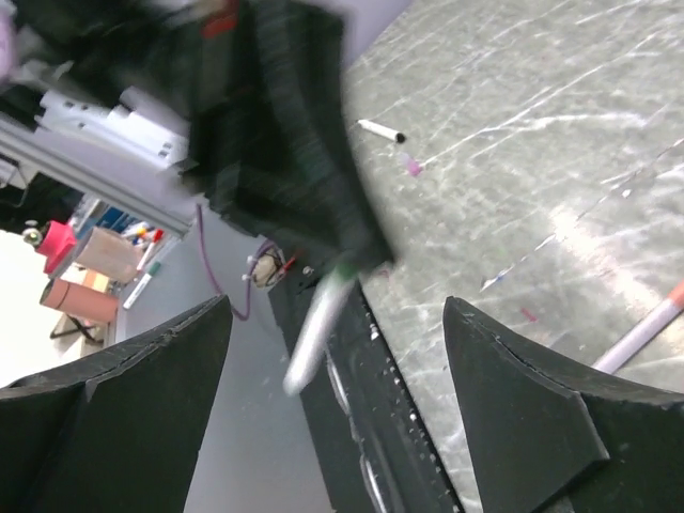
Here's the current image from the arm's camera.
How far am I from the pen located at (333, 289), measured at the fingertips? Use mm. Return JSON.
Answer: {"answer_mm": 67}
